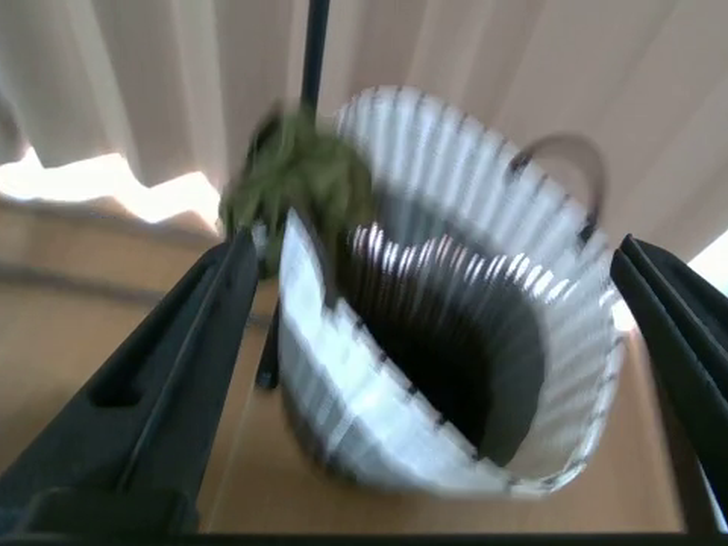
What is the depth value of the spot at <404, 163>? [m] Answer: about 0.748 m
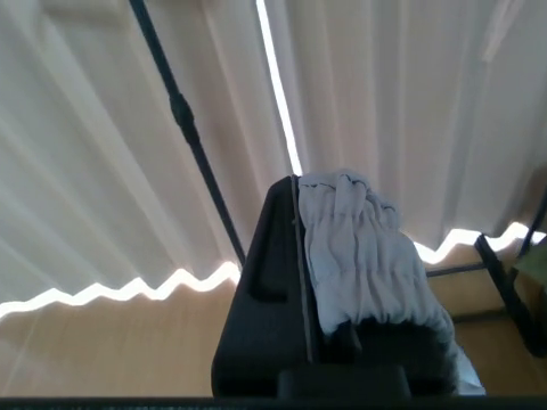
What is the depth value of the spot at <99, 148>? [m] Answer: about 0.954 m
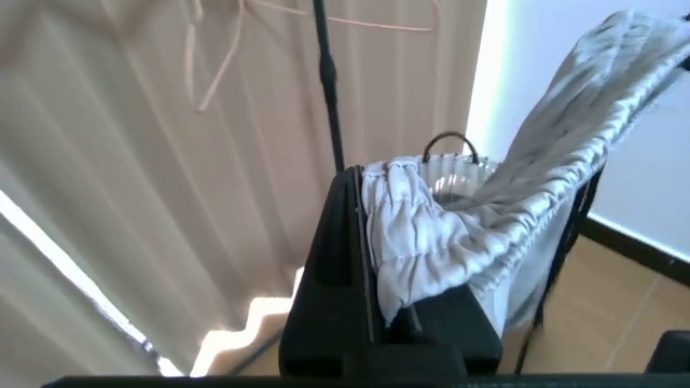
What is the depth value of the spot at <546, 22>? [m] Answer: about 1.121 m
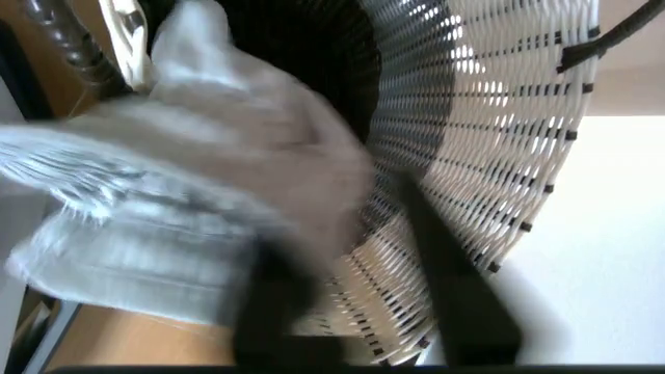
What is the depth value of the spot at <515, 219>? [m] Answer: about 0.292 m
